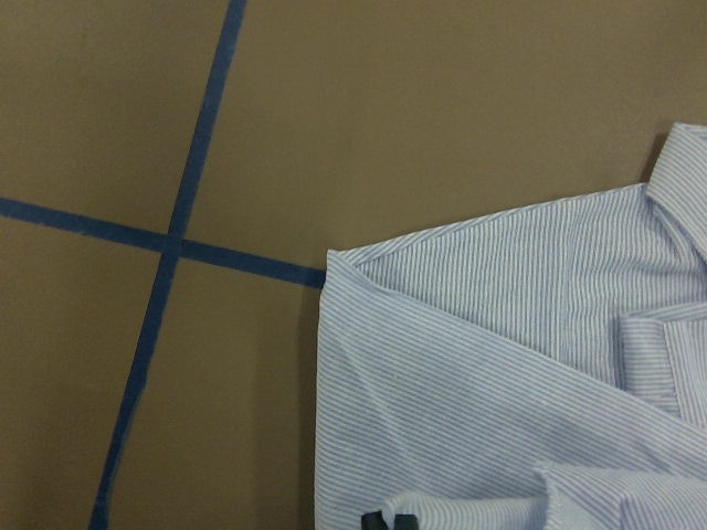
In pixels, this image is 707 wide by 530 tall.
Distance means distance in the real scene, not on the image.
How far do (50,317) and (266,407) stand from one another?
12.3 cm

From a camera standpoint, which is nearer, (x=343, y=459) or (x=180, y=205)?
(x=343, y=459)

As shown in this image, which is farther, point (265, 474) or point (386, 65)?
point (386, 65)

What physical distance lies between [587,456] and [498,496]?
0.158ft

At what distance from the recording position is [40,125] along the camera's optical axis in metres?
0.282

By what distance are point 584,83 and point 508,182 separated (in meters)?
0.073

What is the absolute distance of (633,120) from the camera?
285 mm

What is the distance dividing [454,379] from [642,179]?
0.152 meters

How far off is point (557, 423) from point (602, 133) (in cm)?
15.9

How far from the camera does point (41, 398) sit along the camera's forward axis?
265 millimetres

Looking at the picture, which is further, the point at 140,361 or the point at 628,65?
the point at 628,65

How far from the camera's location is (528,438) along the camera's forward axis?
0.842 feet

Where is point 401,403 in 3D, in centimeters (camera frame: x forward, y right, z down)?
(25.9, 2.4, 6.8)

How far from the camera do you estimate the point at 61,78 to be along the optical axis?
28.6 cm

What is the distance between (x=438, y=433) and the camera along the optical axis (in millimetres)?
257

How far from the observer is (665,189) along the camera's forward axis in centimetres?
27.6

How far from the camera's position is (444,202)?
279 mm

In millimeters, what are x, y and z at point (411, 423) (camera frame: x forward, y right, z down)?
(258, 29, 78)

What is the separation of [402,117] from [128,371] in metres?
0.200

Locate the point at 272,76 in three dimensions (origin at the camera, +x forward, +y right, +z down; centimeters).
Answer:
(28.7, -4.6, -10.7)

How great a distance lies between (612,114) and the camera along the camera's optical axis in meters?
0.286
